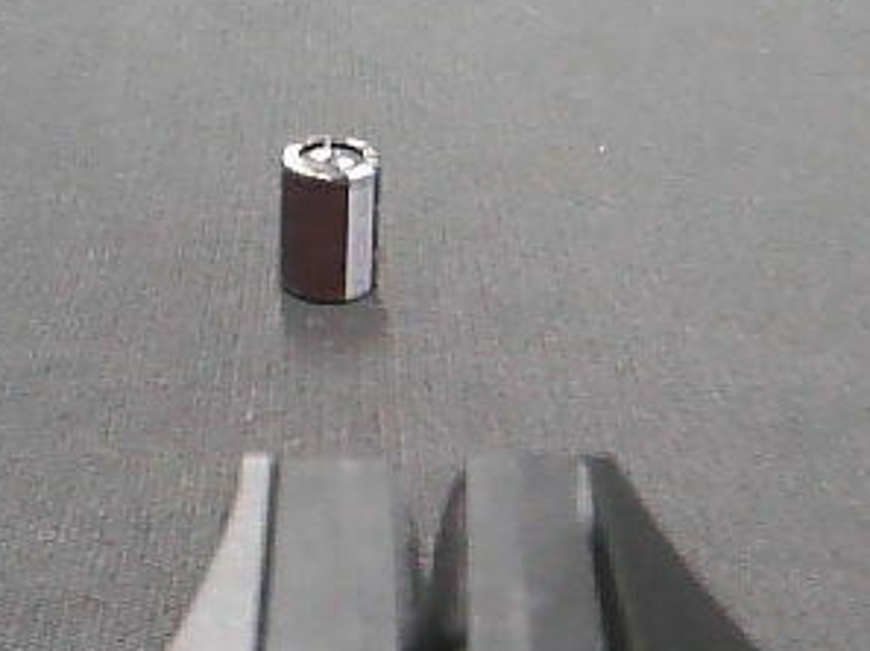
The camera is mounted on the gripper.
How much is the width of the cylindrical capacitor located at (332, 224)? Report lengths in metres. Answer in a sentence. The width of the cylindrical capacitor located at (332, 224) is 0.028 m.
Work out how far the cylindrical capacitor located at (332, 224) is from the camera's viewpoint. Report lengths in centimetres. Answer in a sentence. The cylindrical capacitor located at (332, 224) sits 41.8 cm from the camera.
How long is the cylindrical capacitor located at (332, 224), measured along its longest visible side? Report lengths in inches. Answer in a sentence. In real life, the cylindrical capacitor located at (332, 224) is about 1.9 in long.
